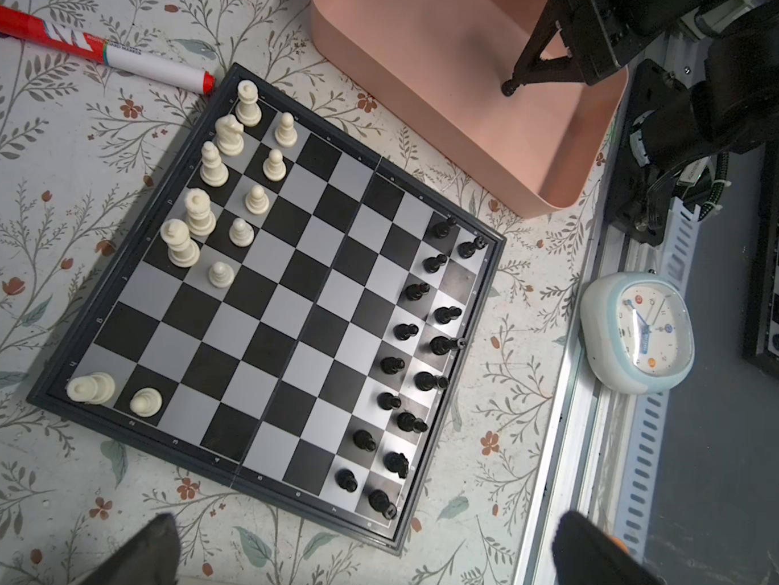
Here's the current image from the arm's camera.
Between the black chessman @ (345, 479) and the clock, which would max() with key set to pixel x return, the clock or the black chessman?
The clock.
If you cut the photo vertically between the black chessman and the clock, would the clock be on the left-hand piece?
No.
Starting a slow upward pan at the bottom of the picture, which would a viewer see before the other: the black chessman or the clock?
The black chessman.
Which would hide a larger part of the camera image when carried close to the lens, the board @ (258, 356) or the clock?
The board.
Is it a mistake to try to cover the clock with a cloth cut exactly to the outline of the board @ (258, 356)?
No.
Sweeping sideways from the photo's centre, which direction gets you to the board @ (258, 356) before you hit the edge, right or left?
Left.
